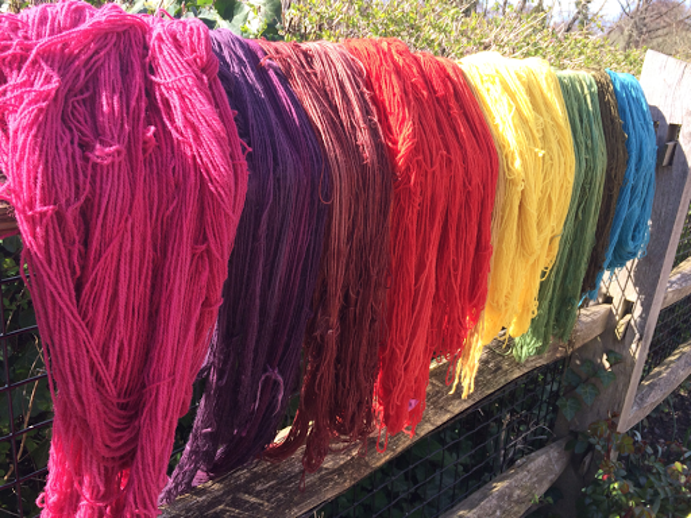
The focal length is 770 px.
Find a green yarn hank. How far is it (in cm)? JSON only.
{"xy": [575, 221], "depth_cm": 167.3}
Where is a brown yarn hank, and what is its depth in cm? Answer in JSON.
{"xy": [342, 251], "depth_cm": 119.0}
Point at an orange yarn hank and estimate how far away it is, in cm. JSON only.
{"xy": [429, 217], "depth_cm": 129.6}
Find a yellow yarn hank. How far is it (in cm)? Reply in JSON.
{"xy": [520, 190], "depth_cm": 142.7}
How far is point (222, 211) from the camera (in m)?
0.999
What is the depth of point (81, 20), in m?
1.007
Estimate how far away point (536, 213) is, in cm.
148.1
